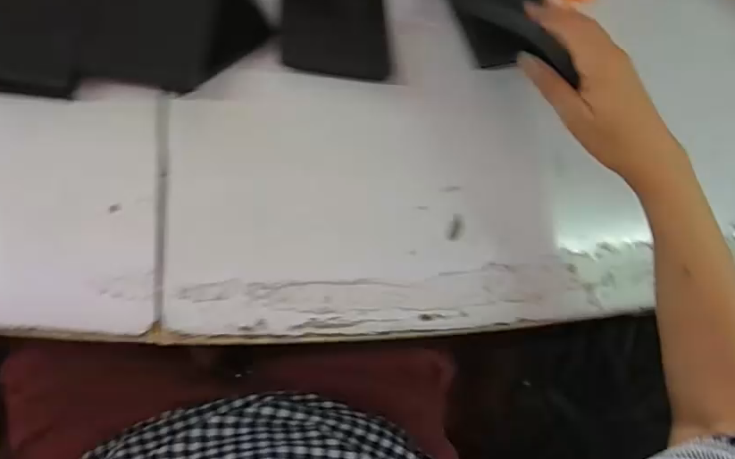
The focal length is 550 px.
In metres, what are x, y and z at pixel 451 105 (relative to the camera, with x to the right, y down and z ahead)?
(0.067, -0.094, 0.419)

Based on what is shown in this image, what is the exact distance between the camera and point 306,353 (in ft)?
1.69

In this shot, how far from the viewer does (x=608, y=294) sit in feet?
1.46

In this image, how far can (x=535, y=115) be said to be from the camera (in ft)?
1.47

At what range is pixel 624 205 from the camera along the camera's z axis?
47.0cm

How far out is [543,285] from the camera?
429 mm

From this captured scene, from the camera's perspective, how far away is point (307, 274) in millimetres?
366

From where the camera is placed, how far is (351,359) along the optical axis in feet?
1.72

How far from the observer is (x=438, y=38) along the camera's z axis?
0.42m

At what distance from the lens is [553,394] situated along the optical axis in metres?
0.66
